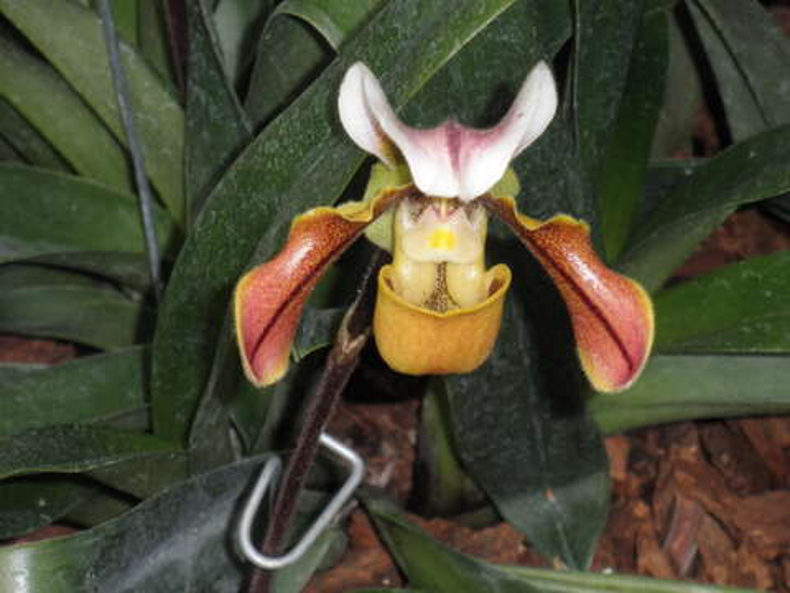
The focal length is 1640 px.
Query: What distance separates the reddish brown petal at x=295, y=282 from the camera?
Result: 288 millimetres
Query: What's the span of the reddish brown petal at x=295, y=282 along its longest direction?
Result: 40 millimetres
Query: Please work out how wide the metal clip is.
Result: 19 millimetres
